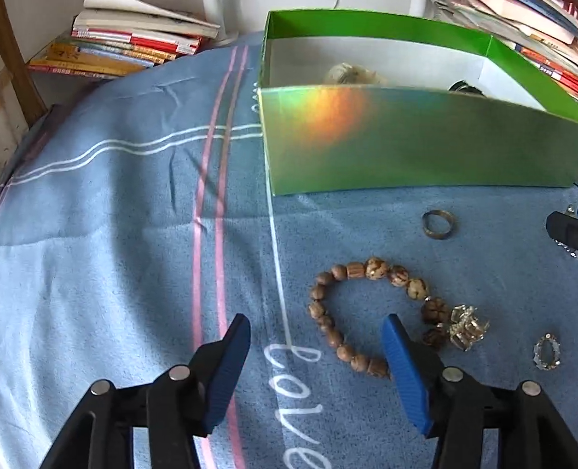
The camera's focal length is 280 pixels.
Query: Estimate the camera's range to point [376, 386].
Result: 10.8 cm
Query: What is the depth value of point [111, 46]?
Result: 27.9 cm
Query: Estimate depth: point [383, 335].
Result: 11.1 cm
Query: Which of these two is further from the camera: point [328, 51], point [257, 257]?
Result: Point [328, 51]
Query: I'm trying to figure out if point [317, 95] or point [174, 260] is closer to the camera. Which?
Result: Point [317, 95]
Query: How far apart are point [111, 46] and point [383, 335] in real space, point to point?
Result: 46.8 cm
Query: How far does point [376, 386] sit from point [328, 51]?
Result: 30.8 cm
